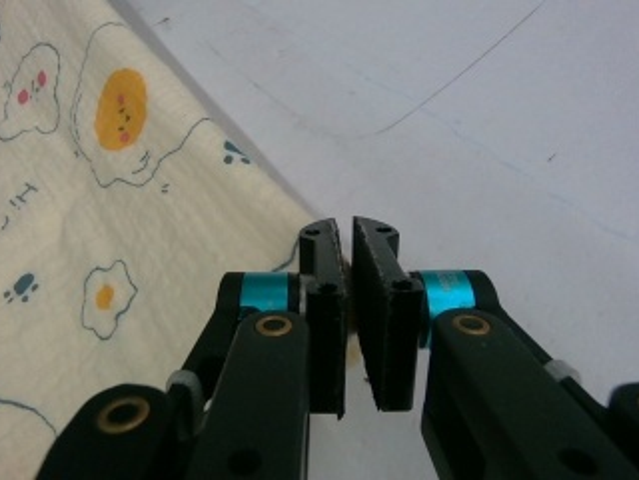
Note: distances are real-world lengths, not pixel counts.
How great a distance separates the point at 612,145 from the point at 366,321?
0.131 m

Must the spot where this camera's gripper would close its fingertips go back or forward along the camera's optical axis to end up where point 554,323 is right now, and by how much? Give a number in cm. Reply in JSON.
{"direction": "forward", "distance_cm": 2.3}

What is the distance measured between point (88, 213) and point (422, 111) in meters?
0.154

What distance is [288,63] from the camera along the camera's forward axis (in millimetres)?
216

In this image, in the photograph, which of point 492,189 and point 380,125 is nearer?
point 492,189

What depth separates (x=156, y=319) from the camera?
16.0 centimetres

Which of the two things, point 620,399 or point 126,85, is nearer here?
point 620,399

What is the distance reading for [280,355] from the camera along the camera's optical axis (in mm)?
62

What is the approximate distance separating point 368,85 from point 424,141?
4.2 cm

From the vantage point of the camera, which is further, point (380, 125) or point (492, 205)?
point (380, 125)

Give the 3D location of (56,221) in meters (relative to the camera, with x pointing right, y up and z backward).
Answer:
(-0.123, 0.009, -0.197)

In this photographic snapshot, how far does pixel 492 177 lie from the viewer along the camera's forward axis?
0.164 meters

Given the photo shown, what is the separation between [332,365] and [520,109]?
146 millimetres

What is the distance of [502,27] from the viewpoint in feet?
0.657

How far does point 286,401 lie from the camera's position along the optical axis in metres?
0.053

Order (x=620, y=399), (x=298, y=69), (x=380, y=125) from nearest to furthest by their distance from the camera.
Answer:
(x=620, y=399) < (x=380, y=125) < (x=298, y=69)

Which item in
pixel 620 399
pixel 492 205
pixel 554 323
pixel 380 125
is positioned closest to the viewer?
pixel 620 399

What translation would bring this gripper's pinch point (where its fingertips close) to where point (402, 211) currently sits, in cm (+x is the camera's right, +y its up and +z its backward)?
(2.7, 1.7, -5.2)

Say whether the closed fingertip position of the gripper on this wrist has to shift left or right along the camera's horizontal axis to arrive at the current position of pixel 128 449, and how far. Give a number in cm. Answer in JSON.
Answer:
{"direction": "left", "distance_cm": 2.5}

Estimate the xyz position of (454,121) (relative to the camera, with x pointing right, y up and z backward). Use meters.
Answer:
(0.055, 0.049, -0.180)

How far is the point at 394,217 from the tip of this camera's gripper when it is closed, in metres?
0.059

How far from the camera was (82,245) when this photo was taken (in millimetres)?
186

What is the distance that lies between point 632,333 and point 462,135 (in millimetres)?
90

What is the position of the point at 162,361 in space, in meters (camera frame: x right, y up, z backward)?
(-0.055, -0.042, -0.150)

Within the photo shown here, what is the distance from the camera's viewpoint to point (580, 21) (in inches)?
7.60

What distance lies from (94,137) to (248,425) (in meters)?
0.194

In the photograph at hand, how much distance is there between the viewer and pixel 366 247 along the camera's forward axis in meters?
0.091
